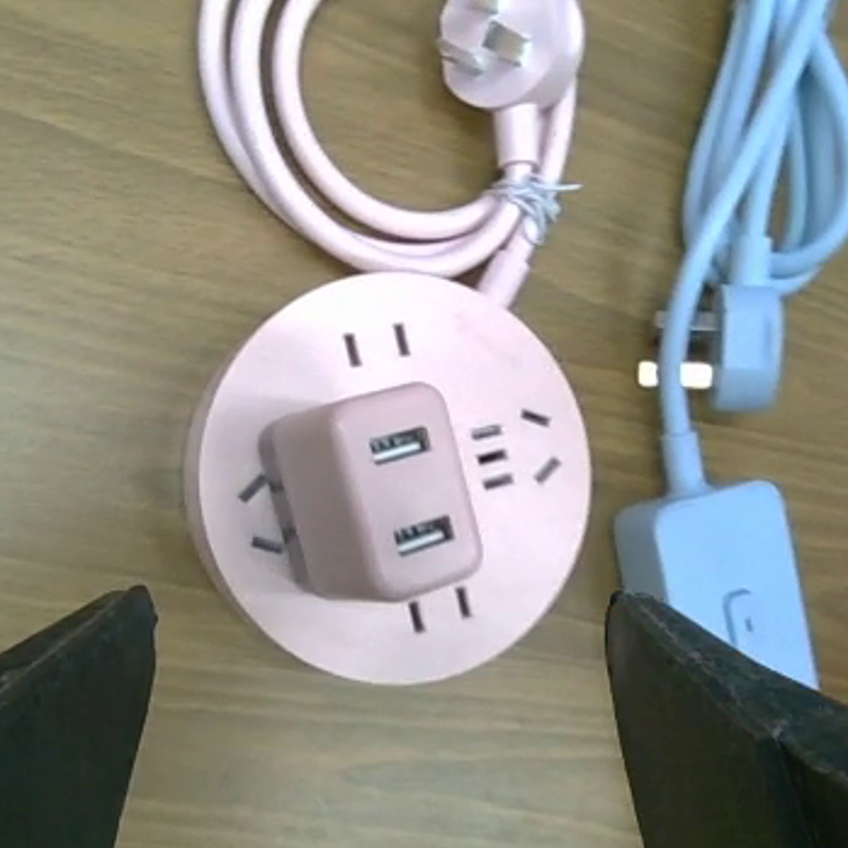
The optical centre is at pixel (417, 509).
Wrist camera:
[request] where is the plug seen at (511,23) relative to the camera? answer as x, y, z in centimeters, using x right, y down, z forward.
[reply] 2.4, -12.2, 23.7
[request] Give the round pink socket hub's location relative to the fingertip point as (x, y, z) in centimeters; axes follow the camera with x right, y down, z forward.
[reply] -0.4, -5.9, 7.8
